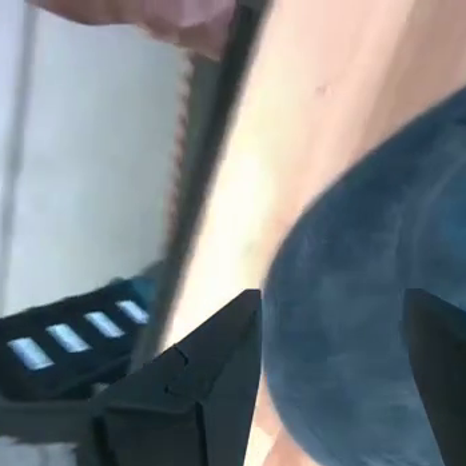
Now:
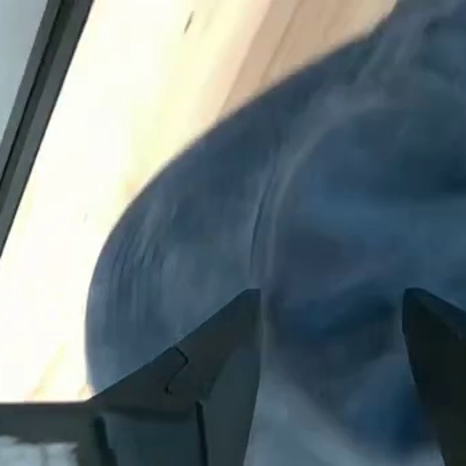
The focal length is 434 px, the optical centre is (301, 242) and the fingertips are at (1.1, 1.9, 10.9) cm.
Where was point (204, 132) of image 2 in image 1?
[341, 176]
